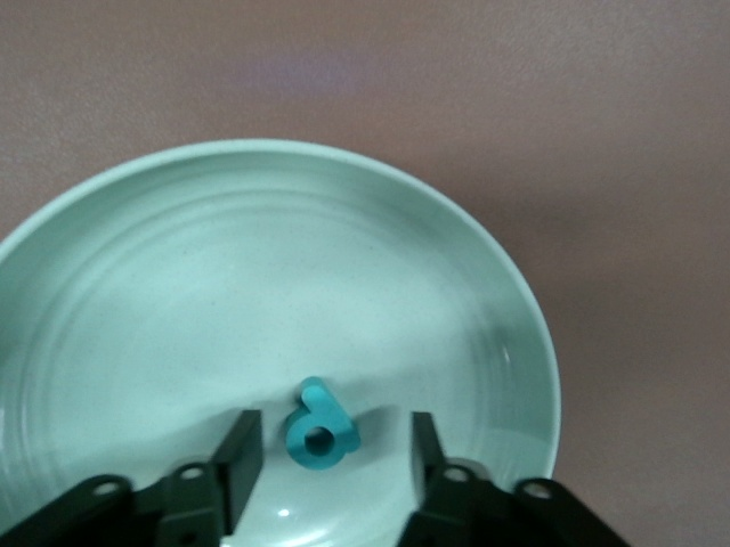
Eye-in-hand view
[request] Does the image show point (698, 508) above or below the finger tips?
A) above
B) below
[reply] B)
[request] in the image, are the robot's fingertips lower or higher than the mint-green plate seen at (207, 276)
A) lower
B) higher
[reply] A)
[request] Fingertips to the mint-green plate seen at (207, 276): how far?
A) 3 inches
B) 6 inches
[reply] A)
